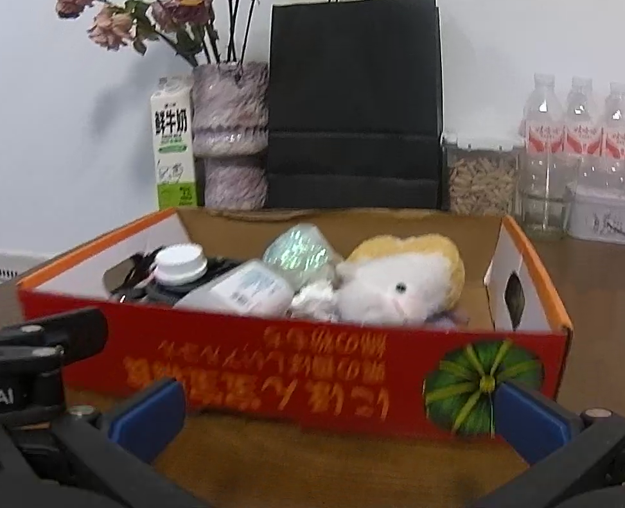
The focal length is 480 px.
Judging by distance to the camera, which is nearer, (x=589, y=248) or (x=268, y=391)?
(x=268, y=391)

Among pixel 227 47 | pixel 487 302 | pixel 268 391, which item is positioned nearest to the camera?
pixel 268 391

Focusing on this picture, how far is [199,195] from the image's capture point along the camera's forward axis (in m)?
0.83

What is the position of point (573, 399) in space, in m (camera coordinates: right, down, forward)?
(0.164, 0.092, 0.260)

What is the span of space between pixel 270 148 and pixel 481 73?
35.8cm

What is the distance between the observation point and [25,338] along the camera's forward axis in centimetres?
13.3

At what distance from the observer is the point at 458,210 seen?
66.9 cm

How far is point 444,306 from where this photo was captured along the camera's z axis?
34.1cm

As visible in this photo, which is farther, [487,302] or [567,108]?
[567,108]

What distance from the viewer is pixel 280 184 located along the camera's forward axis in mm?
737

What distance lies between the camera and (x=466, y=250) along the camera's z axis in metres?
0.43

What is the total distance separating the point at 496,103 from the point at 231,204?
0.46m

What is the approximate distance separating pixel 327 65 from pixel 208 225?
0.33 m

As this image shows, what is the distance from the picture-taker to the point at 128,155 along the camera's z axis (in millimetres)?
952

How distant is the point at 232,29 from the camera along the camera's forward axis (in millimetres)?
668

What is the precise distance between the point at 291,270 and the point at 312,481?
0.18m

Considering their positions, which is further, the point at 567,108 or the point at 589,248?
the point at 567,108

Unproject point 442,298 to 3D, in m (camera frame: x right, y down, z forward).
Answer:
(0.093, 0.032, 0.334)

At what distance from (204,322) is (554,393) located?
0.602ft

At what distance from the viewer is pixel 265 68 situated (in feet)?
2.41

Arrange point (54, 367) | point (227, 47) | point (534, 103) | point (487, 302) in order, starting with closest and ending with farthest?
point (54, 367) < point (487, 302) < point (534, 103) < point (227, 47)

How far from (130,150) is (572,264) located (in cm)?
85.5

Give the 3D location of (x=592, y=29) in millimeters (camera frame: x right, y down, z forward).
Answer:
(440, -365, 607)
